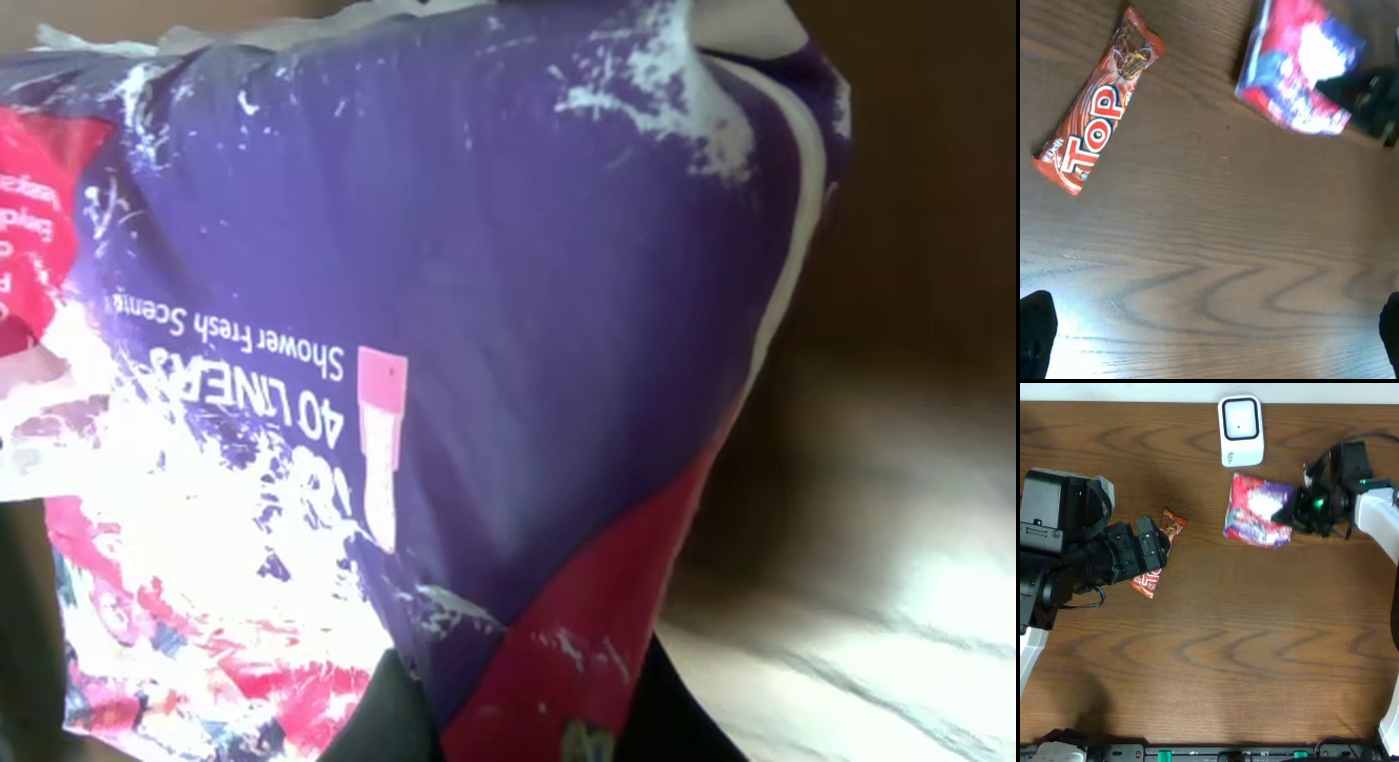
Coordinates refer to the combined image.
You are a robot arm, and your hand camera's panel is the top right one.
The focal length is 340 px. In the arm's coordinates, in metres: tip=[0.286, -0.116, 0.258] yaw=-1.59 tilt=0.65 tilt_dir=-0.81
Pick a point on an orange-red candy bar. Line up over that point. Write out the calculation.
Orange-red candy bar: at (1098, 105)
Where the gripper would land: (1084, 219)
Offset right in the picture ≈ 0.009 m
Offset up in the picture ≈ 0.107 m
Picture right, in the arm's axes = (cos(yaw), sin(yaw)) = (cos(-1.59), sin(-1.59)) = (-0.019, -1.000)
Picture up, in the arm's axes = (-sin(yaw), cos(yaw)) = (1.000, -0.019)
Move = offset right × picture right + offset up × picture up = 0.009 × (-0.019, -1.000) + 0.107 × (1.000, -0.019) = (0.107, -0.011) m
New position = tip + move = (0.286, -0.116) + (0.107, -0.011) = (0.393, -0.127) m
Length of the move = √(0.107² + (-0.011)²) = 0.108 m
Lined up already (within 0.02 m)? 0.108 ≥ 0.02, so no
